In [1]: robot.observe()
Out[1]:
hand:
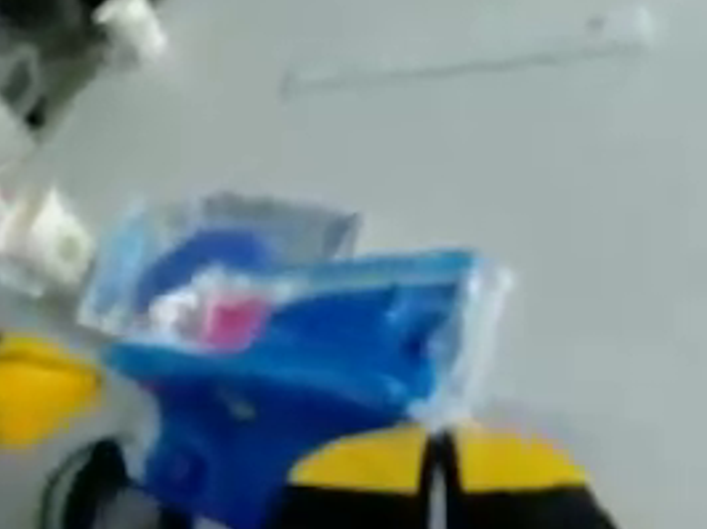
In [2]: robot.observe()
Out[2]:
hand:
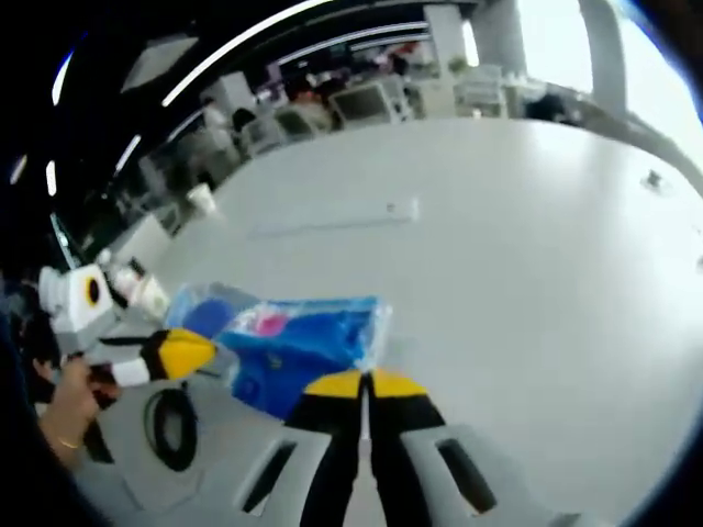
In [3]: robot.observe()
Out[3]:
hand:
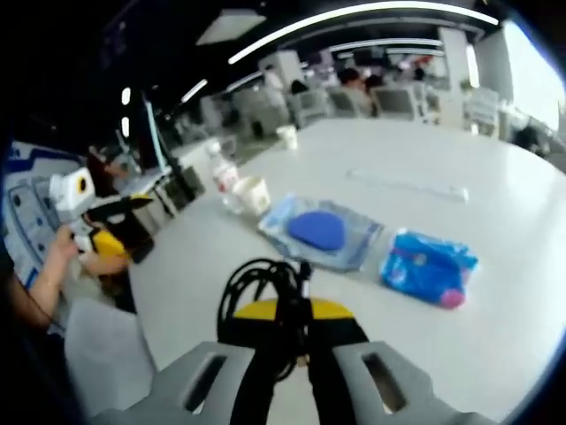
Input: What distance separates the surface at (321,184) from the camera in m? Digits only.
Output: 0.441
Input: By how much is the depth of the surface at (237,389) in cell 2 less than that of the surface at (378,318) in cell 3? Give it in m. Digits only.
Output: 0.036
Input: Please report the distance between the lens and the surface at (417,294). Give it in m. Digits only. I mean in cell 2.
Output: 0.227
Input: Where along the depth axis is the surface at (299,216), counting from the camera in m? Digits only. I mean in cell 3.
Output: 0.348
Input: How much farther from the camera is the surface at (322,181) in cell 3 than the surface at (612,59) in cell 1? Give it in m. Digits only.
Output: 0.136
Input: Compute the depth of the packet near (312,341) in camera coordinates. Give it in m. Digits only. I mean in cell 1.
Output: 0.163
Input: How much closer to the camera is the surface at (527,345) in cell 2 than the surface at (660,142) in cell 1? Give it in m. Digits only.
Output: 0.110
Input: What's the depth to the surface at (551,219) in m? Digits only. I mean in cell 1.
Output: 0.274
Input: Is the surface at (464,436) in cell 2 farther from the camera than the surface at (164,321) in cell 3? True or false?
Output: false
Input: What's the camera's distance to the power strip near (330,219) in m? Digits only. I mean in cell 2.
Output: 0.360
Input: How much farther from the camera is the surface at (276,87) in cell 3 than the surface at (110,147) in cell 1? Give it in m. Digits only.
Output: 2.129
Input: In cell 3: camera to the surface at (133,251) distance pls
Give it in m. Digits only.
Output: 0.431
